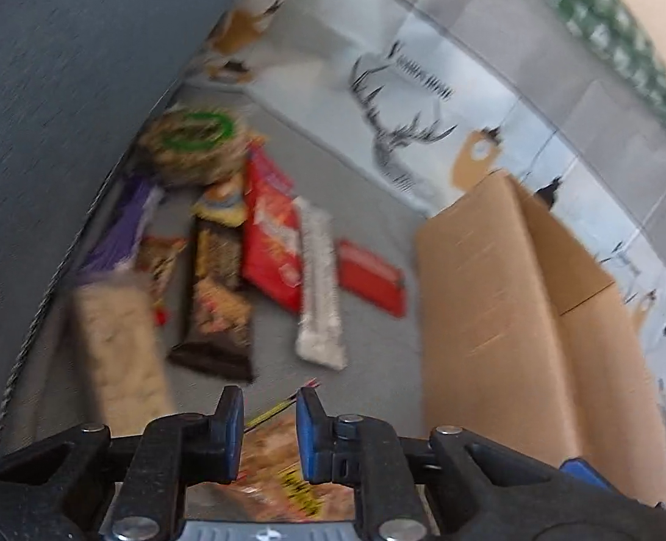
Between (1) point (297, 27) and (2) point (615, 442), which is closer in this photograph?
(2) point (615, 442)

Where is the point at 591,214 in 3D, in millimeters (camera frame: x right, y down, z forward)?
(505, -109, 772)

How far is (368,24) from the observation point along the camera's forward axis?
554 mm

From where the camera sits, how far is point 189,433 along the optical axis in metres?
0.096

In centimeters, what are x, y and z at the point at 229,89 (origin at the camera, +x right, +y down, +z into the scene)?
(-13.1, -24.1, 55.6)

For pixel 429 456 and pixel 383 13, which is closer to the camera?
pixel 429 456

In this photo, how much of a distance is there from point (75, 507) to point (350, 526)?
47 mm

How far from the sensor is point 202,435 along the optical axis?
0.325ft

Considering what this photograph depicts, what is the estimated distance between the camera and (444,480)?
85 millimetres

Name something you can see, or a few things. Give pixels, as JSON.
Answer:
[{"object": "grey sofa seat", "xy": [377, 227]}, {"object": "purple wrapper", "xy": [127, 233]}, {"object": "dark brown bag", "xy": [219, 307]}, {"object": "red bag", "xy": [274, 233]}, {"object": "orange packet", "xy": [279, 471]}, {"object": "flat red packet", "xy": [371, 277]}]

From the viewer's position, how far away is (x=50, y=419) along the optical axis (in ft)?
0.782

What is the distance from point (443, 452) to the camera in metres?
0.089

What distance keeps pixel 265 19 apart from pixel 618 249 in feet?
2.617

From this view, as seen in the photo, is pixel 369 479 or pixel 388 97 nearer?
pixel 369 479

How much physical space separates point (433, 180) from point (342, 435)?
25.50 inches

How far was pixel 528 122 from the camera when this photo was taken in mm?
663

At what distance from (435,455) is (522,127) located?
0.698 m

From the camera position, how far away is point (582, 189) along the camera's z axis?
2.436 ft
